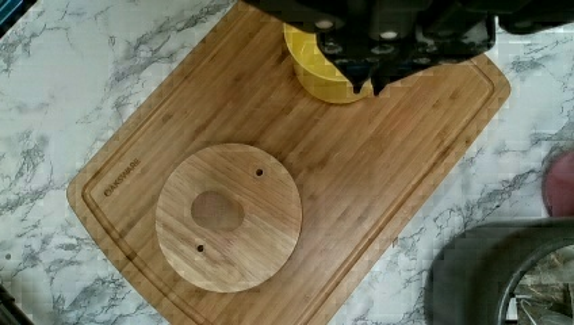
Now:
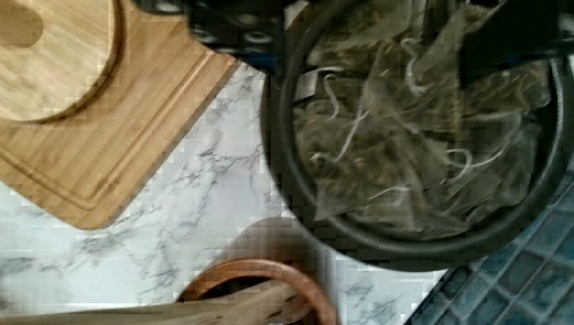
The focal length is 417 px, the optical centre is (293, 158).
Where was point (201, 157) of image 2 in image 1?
[355, 321]
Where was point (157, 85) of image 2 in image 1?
[326, 261]
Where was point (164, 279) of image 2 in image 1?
out of view
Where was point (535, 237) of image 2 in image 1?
out of view
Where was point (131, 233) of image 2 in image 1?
out of view
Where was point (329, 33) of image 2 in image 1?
[525, 268]
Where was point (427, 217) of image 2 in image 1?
out of view
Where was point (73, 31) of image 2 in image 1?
[269, 220]
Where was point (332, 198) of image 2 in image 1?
out of view
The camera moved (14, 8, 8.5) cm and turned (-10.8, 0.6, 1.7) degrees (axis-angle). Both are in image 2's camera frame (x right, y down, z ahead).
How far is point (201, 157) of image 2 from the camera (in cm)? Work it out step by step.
In image 1: (355, 321)
Lens distortion: small
Corrected for the turn = (355, 321) rotated by (10.8, -0.6, -1.7) degrees = (351, 234)
Shift in x = 351 - 201 = 150 px
Pixels from centre = 351 - 293 = 58 px
Depth = (focal length × move right - pixels from centre × move ahead) / shift = (417 × 14 - 58 × 8.5) / 150 = (5838 - 493) / 150 = 5345 / 150 = 35.6 cm
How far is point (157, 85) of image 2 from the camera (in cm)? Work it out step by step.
In image 1: (326, 261)
Lens distortion: small
Corrected for the turn = (326, 261) rotated by (10.8, -0.6, -1.7) degrees = (323, 179)
Shift in x = 323 - 157 = 166 px
Pixels from centre = 323 - 293 = 30 px
Depth = (focal length × move right - pixels from centre × move ahead) / shift = (417 × 14 - 30 × 8.5) / 166 = (5838 - 255) / 166 = 5583 / 166 = 33.6 cm
